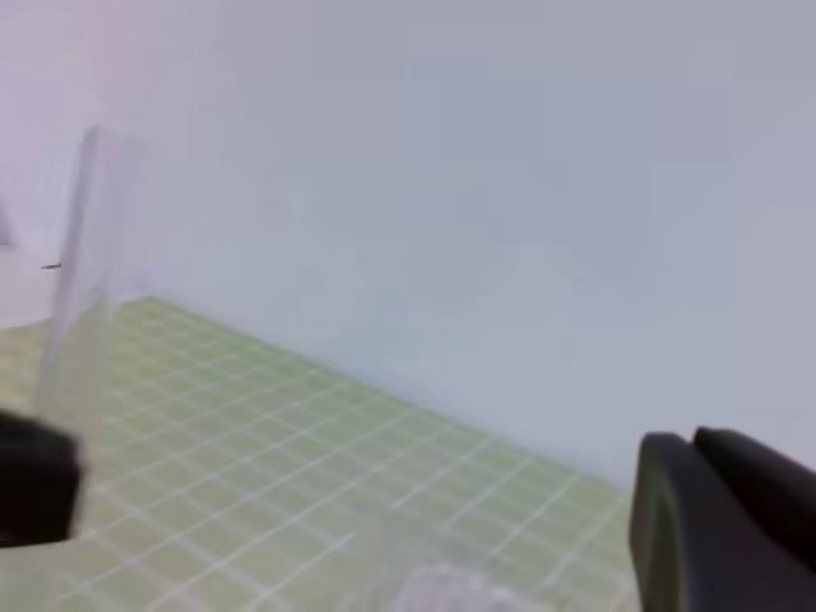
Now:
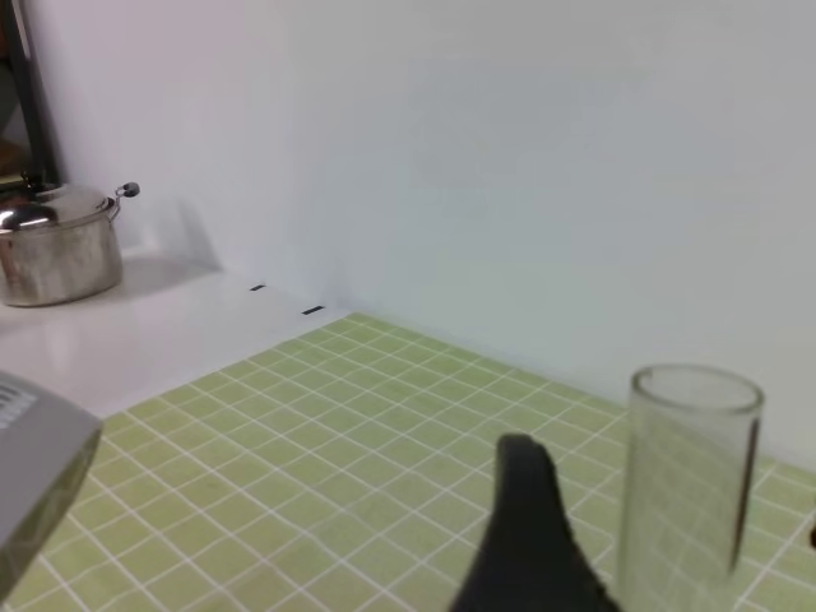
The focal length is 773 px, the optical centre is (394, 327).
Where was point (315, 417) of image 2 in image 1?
[94, 378]
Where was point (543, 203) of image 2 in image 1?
[329, 207]
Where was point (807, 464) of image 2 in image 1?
[515, 441]
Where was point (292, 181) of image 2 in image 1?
[102, 165]
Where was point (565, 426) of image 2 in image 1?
[327, 401]
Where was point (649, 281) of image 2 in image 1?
[408, 281]
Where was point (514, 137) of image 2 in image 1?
[309, 145]
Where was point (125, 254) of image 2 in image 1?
out of view
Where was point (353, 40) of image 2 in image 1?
[175, 40]
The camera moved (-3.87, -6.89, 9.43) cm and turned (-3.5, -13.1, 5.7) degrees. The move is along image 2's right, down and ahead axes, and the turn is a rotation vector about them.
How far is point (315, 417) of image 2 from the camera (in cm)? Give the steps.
Match in image 1: (94, 378)
Lens distortion: small
Without the rotation = (94, 378) rotated by (3.5, 13.1, -5.7) degrees = (288, 348)
Parallax in y = 348 - 417 = -69 px
Pixels from centre = 348 - 327 = 21 px
Depth = (focal length * move down - pixels from centre * move ahead) / parallax = (773 * (-6.89) - 21 * 9.43) / (-69) = (-5325.97 - 198.03) / (-69) = -5524 / (-69) = 80.1 cm
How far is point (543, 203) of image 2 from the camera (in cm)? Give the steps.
Match in image 1: (329, 207)
Lens distortion: small
Without the rotation = (329, 207) rotated by (3.5, 13.1, -5.7) degrees = (492, 156)
Parallax in x = 492 - 543 = -51 px
Pixels from centre = 492 - 394 = 98 px
Depth = (focal length * move right - pixels from centre * move ahead) / parallax = (773 * (-3.87) - 98 * 9.43) / (-51) = (-2991.51 - 924.14) / (-51) = -3915.65 / (-51) = 76.8 cm
